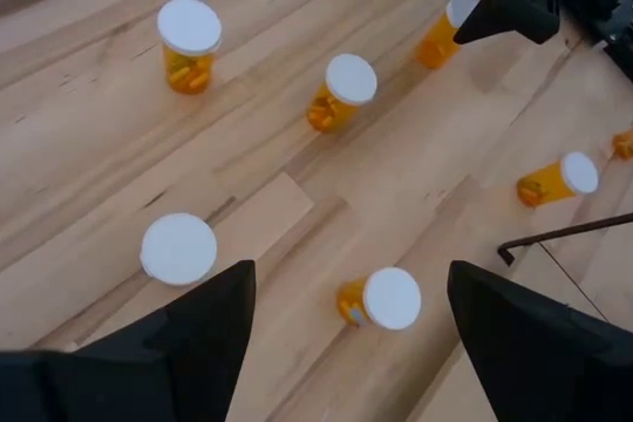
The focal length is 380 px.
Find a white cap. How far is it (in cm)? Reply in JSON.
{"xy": [178, 244], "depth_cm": 23.7}
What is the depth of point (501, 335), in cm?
8.1
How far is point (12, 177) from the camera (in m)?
0.273
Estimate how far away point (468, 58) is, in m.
0.472
